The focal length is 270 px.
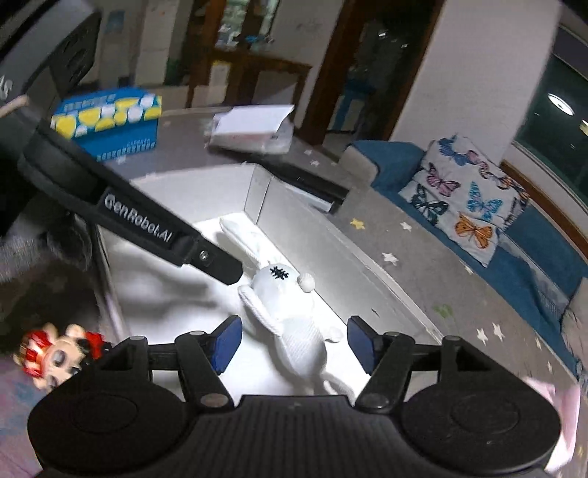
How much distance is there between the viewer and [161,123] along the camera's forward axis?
50.4 cm

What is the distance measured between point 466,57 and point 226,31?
3.475 metres

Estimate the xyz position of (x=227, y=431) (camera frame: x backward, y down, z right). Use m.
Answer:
(-0.046, 0.036, -0.014)

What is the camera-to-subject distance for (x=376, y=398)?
55 mm

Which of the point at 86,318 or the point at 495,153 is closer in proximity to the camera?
the point at 86,318

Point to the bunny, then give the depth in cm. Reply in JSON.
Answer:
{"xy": [290, 313], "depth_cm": 19.8}

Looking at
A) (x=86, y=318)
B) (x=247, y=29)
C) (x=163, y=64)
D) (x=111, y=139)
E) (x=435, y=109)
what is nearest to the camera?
(x=86, y=318)

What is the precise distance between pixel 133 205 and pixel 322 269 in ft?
0.649

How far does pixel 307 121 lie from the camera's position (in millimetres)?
2334

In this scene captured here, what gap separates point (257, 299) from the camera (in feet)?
0.657

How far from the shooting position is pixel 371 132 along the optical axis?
3.236m

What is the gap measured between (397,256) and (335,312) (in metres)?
0.164

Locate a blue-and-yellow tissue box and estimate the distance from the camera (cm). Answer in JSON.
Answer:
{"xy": [110, 121], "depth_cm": 31.1}

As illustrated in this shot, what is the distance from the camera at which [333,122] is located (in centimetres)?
285.8

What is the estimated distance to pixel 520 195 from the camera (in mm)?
1081

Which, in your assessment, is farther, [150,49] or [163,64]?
[163,64]

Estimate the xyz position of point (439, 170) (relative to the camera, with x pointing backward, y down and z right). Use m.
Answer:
(-1.304, -0.466, 0.798)

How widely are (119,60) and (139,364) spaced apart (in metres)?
4.645

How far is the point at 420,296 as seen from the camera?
12.72 inches
